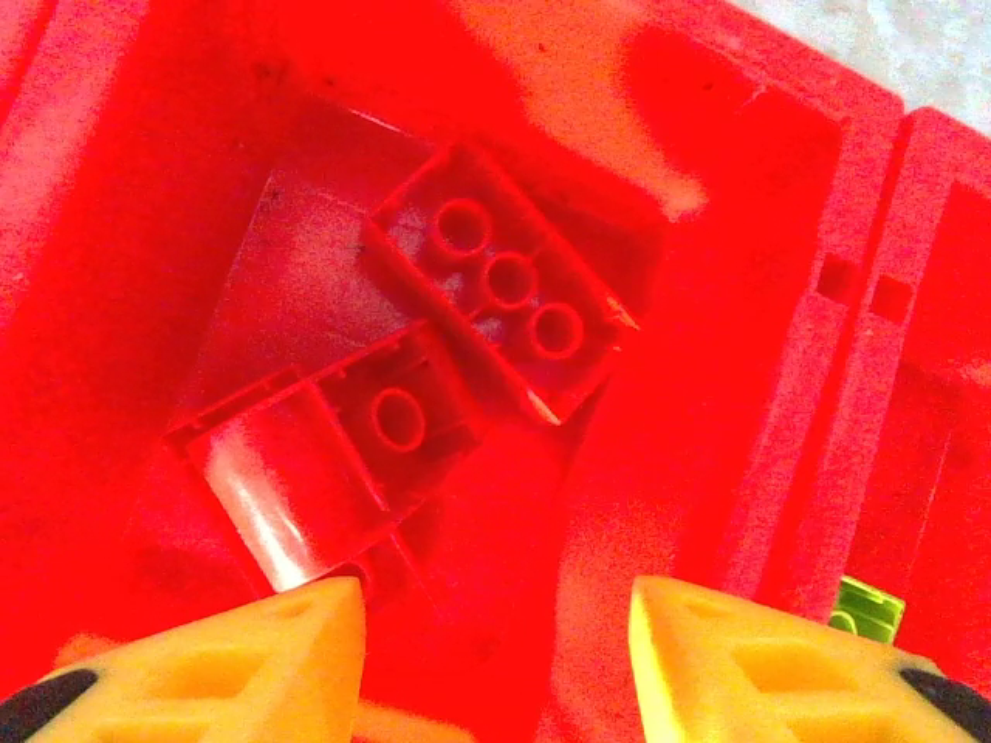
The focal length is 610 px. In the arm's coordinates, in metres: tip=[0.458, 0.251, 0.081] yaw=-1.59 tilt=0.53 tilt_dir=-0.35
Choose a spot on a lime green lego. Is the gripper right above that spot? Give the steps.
Lime green lego: pixel (869, 612)
Going straight down, the gripper lands at: (449, 527)
Error right in the picture ≈ 0.110 m
Error up in the picture ≈ -0.025 m
Picture right, in the arm's axes = (cos(yaw), sin(yaw)) = (cos(-1.59), sin(-1.59)) = (-0.019, -1.000)
Picture up, in the arm's axes = (-sin(yaw), cos(yaw)) = (1.000, -0.019)
Move = error right * picture right + error up * picture up = 0.110 * (-0.019, -1.000) + (-0.025) * (1.000, -0.019) = (-0.027, -0.110) m
Target = tip + move = (0.458, 0.251) + (-0.027, -0.110) = (0.431, 0.141) m
Distance to move = sqrt((-0.027)^2 + (-0.110)^2) = 0.113 m
Lined up (within 0.02 m)? 0.113 >= 0.02, so no
